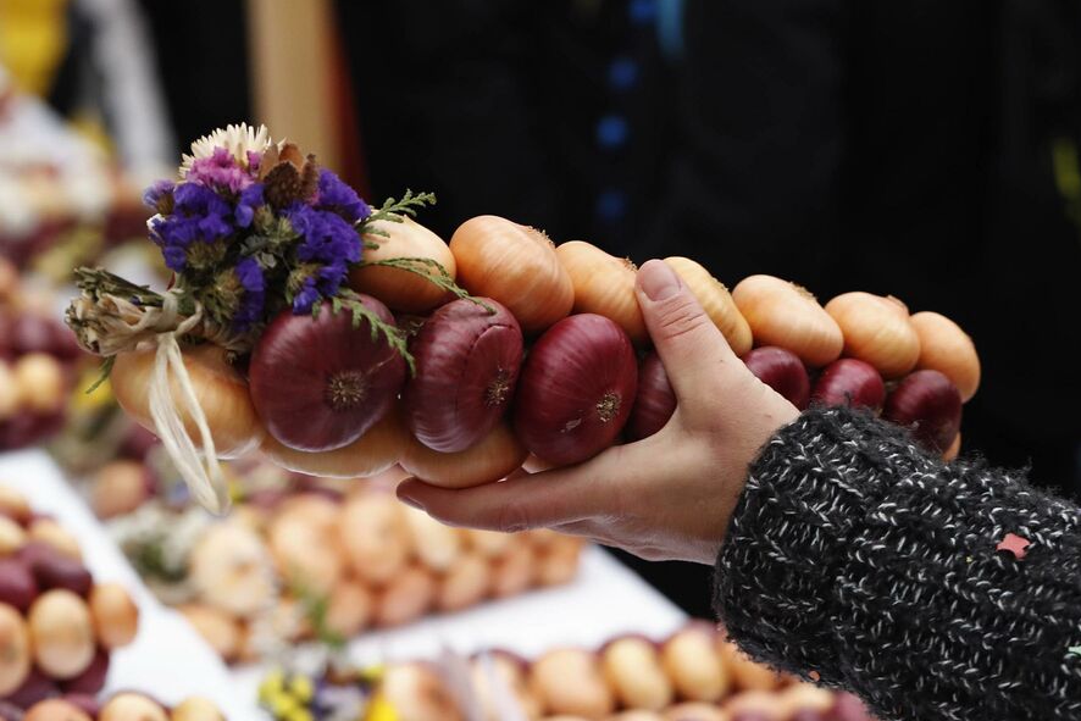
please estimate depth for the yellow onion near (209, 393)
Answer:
Its depth is about 0.635 meters.
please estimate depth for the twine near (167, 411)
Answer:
Its depth is about 0.624 meters.
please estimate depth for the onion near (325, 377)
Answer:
Its depth is about 0.636 meters.
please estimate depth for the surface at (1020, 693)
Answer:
Its depth is about 0.624 meters.
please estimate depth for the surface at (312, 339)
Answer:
Its depth is about 0.629 meters.
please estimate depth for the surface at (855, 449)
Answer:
Its depth is about 0.658 meters.
